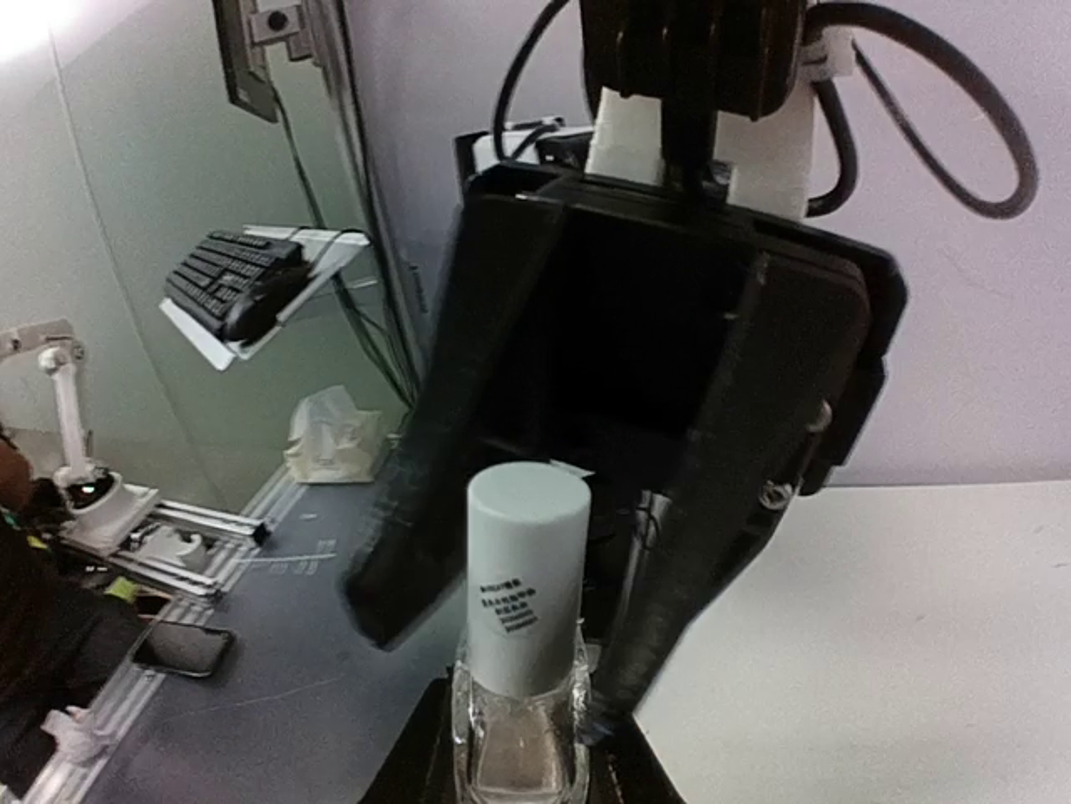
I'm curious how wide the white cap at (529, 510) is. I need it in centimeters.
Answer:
~1.4 cm.
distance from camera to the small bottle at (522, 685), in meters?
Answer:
~0.072 m.
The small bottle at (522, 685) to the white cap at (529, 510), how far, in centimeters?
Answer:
~2.6 cm.
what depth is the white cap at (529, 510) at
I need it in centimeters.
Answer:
~6.7 cm.
